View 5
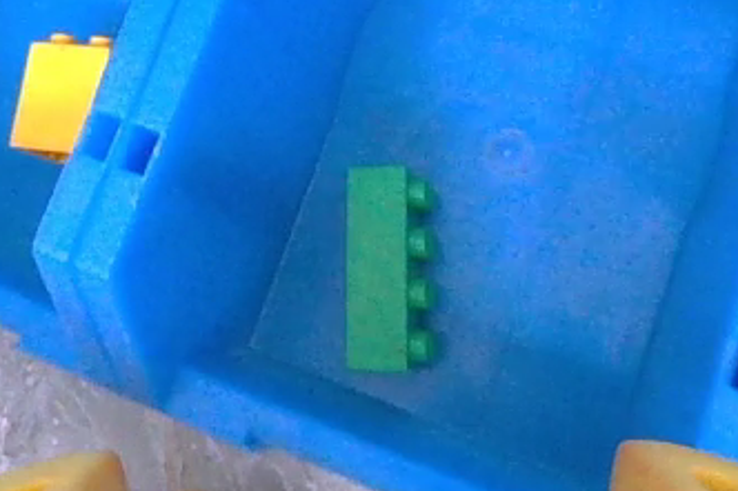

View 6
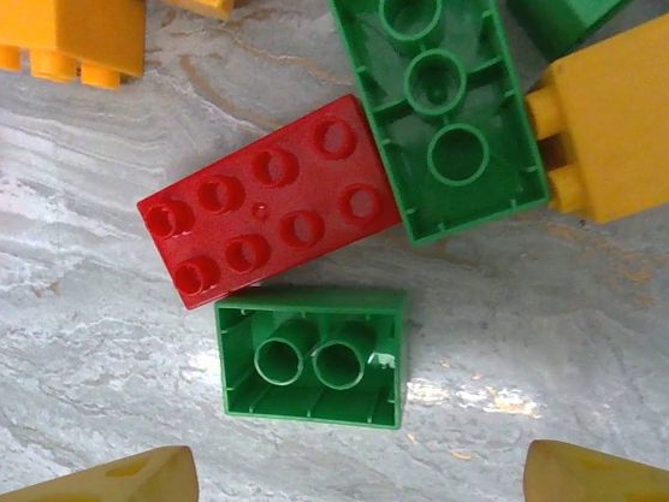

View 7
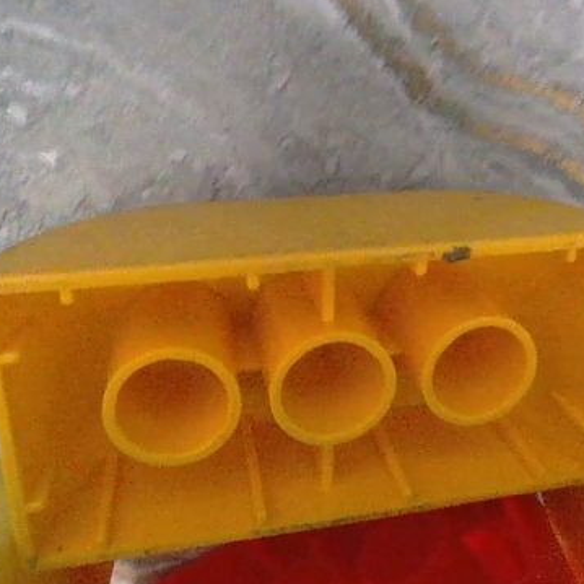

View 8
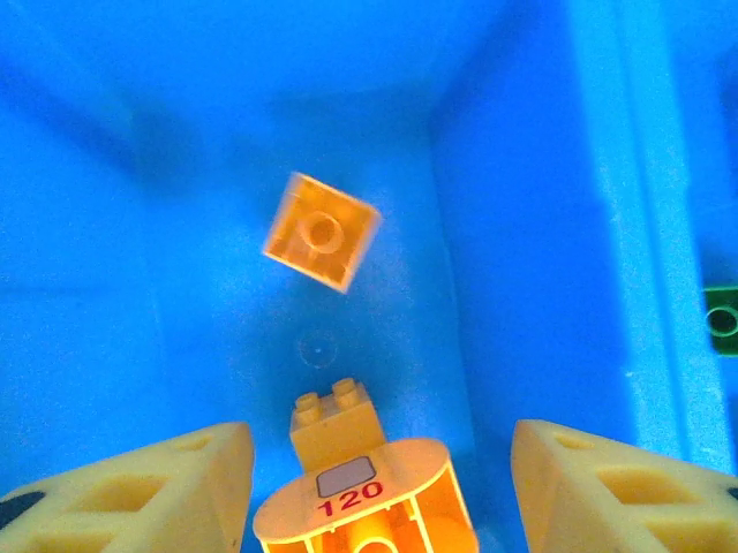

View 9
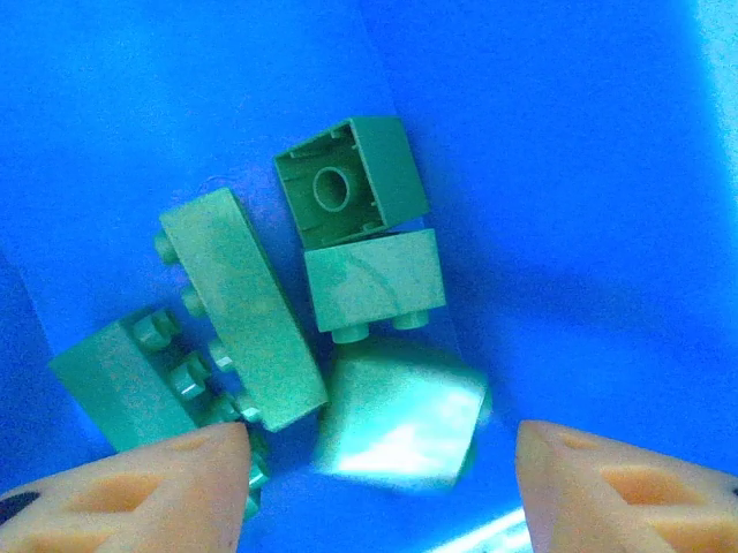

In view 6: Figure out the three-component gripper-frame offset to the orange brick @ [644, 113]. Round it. The fingertips need to go 0.05 m to the right, 0.06 m up and 0.02 m forward.
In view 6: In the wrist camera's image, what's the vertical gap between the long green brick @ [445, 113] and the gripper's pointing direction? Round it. Offset is 0.06 m up.
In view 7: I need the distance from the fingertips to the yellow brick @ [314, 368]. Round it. roughly 0.03 m
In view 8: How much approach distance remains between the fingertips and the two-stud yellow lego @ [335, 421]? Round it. It's 0.06 m.
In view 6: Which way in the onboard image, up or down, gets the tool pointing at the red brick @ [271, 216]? Direction: up.
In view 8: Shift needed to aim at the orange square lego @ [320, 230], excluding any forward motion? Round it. Adjust 0.02 m to the left and 0.01 m up.
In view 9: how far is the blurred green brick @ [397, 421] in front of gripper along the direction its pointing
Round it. Approx. 0.02 m.
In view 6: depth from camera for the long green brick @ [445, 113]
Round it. It's 0.10 m away.
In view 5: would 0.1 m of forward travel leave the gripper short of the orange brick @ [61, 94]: yes
